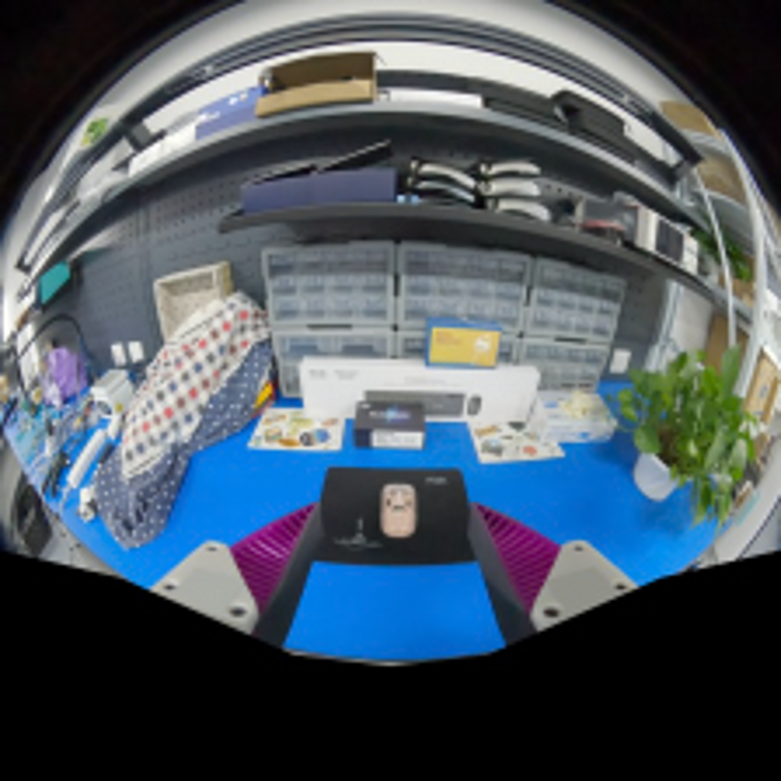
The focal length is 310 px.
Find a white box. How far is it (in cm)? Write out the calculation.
Pixel: (329, 385)
Opposite edges: (300, 385), (534, 394)
Apparent size = √((534 - 300)² + (394 - 385)²) = 234 px
Real size ≈ 53.9 cm
Distance = focal length × real size / apparent size = 310 × 53.9 / 234 = 71.4 cm
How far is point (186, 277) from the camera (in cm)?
66.4
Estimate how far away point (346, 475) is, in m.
0.561
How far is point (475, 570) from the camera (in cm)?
39.2
